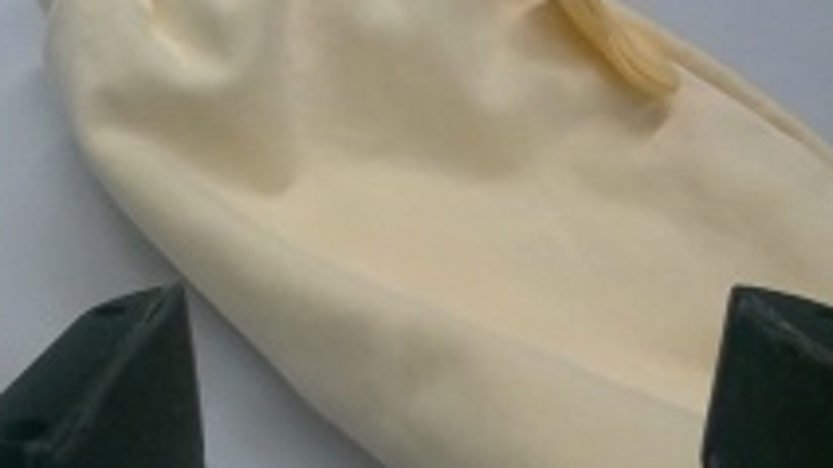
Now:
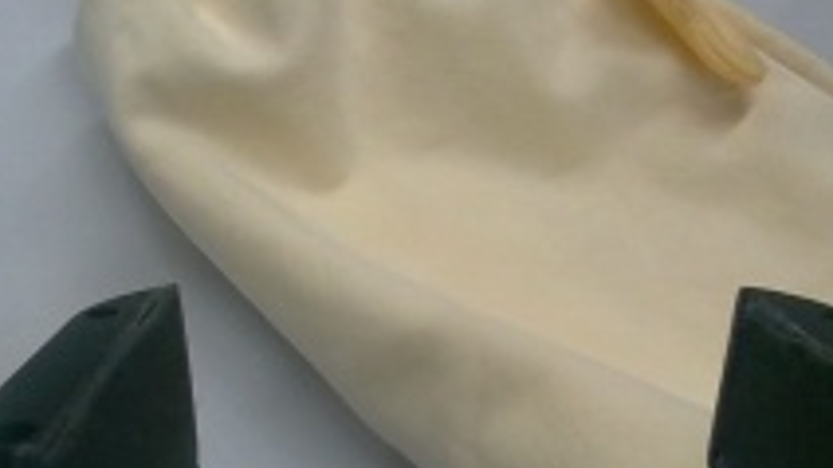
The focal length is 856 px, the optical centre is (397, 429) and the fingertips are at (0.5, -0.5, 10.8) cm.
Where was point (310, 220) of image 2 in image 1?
[261, 221]
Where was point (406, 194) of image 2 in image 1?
[350, 197]
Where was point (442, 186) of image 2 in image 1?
[384, 191]
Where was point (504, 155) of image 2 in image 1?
[442, 162]
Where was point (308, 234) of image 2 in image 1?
[260, 234]
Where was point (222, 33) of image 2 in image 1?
[175, 51]
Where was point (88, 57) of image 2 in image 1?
[55, 76]
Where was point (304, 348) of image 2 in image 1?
[259, 341]
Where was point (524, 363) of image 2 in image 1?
[468, 352]
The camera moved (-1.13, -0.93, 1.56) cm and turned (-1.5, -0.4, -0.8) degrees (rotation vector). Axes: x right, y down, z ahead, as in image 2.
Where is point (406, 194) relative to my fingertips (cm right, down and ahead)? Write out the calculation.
Same point in image 1: (350, 197)
Lens distortion: small
With the camera's turn undone = (350, 197) rotated by (1.5, 0.4, 0.8) degrees = (359, 172)
Shift in x = 359 - 406 = -47 px
Pixels from centre = 359 - 397 = -38 px
Depth = (focal length · move right - pixels from centre · move ahead) / shift = (856 · (-1.13) - (-38) · 1.56) / (-47) = (-967.28 - (-59.28)) / (-47) = -908 / (-47) = 19.3 cm
Right of the camera = (x - centre x) · depth / focal length = (406 - 397) · 19.3 / 856 = 0.2 cm
Down from the camera = (y - centre y) · depth / focal length = (194 - 429) · 19.3 / 856 = -5.3 cm
Offset = (right, down, depth) - fingertips = (0.2, -5.3, 19.3) - (0.5, -0.5, 10.8) = (-0.3, -4.8, 8.5) cm
Is that point where the fingertips would close? no
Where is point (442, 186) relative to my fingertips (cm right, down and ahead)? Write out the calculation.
Same point in image 1: (384, 191)
Lens distortion: small
With the camera's turn undone = (384, 191) rotated by (1.5, 0.4, 0.8) degrees = (393, 167)
Shift in x = 393 - 442 = -49 px
Pixels from centre = 393 - 397 = -4 px
Depth = (focal length · move right - pixels from centre · move ahead) / shift = (856 · (-1.13) - (-4) · 1.56) / (-49) = (-967.28 - (-6.24)) / (-49) = -961.04 / (-49) = 19.6 cm
Right of the camera = (x - centre x) · depth / focal length = (442 - 397) · 19.6 / 856 = 1.0 cm
Down from the camera = (y - centre y) · depth / focal length = (186 - 429) · 19.6 / 856 = -5.6 cm
Offset = (right, down, depth) - fingertips = (1.0, -5.6, 19.6) - (0.5, -0.5, 10.8) = (0.5, -5.1, 8.8) cm
Is that point where the fingertips would close? no
